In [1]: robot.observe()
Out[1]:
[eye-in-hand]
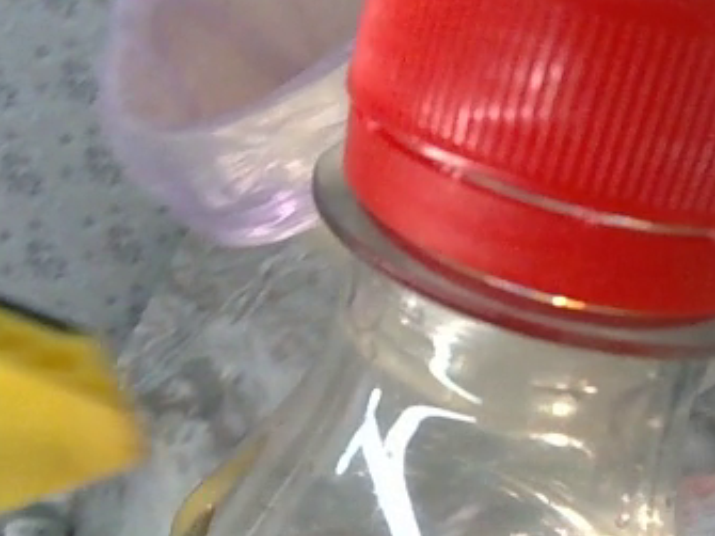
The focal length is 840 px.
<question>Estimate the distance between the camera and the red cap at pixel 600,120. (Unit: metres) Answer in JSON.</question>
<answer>{"value_m": 0.053}</answer>
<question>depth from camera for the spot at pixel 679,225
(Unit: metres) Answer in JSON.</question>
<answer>{"value_m": 0.055}</answer>
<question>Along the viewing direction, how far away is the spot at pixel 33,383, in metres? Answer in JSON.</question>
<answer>{"value_m": 0.204}</answer>
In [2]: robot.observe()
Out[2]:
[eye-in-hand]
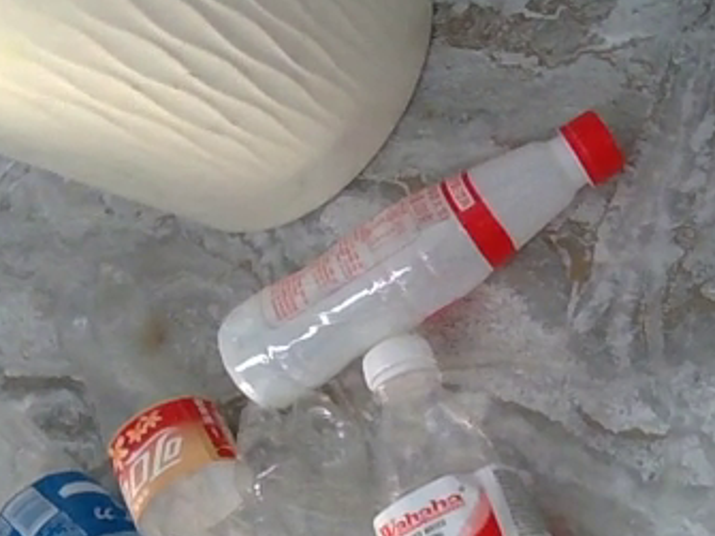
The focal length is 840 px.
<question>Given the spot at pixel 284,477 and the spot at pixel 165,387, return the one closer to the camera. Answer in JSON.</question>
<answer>{"value": "spot at pixel 284,477"}</answer>
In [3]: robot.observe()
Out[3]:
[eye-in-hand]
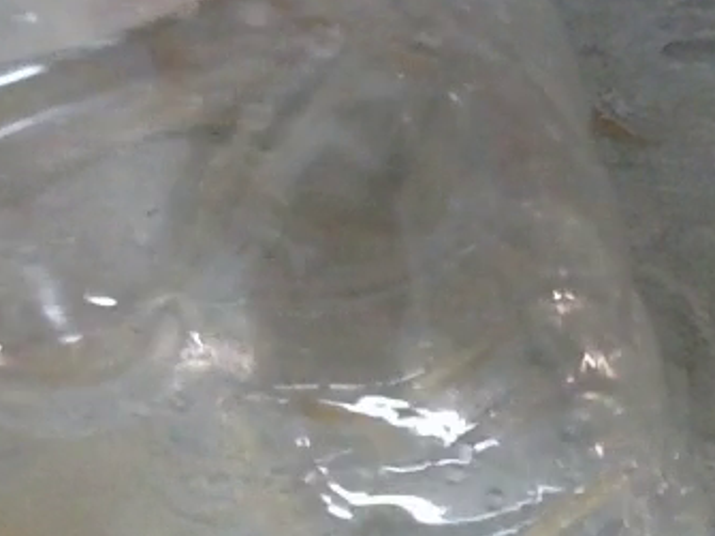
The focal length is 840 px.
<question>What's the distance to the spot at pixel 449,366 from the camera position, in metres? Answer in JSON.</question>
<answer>{"value_m": 0.115}</answer>
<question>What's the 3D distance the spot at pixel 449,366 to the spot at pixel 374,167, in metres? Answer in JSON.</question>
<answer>{"value_m": 0.029}</answer>
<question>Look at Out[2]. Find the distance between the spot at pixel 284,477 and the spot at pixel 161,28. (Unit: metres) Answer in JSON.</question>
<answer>{"value_m": 0.222}</answer>
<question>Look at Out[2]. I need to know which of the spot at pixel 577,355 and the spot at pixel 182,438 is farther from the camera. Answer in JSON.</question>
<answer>{"value": "spot at pixel 182,438"}</answer>
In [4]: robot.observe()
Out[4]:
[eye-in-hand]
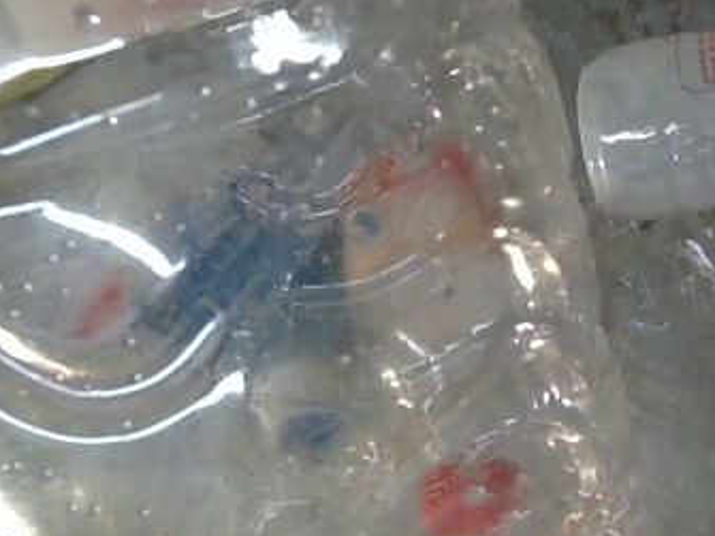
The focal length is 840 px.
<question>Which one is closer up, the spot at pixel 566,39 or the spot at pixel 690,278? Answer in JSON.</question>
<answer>{"value": "spot at pixel 690,278"}</answer>
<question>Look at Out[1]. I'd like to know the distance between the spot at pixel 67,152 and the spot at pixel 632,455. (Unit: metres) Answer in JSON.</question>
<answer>{"value_m": 0.879}</answer>
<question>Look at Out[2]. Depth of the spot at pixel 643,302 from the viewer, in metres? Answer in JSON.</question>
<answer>{"value_m": 0.348}</answer>
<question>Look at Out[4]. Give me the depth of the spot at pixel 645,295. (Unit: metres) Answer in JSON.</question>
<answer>{"value_m": 0.279}</answer>
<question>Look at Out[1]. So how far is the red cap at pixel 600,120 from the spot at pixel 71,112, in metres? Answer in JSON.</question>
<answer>{"value_m": 0.891}</answer>
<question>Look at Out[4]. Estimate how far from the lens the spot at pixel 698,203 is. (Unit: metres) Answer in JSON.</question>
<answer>{"value_m": 0.243}</answer>
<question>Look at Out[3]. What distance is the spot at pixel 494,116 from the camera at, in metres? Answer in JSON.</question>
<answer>{"value_m": 0.104}</answer>
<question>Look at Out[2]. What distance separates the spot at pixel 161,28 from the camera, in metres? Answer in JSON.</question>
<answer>{"value_m": 0.337}</answer>
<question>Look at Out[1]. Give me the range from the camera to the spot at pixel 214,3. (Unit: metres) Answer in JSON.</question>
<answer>{"value_m": 0.441}</answer>
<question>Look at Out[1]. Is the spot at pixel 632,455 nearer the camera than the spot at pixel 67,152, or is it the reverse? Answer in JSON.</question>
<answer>{"value": "spot at pixel 632,455"}</answer>
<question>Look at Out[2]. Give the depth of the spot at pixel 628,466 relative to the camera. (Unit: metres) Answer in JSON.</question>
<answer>{"value_m": 0.332}</answer>
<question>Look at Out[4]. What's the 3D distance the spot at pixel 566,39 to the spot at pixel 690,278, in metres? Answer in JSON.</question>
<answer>{"value_m": 0.126}</answer>
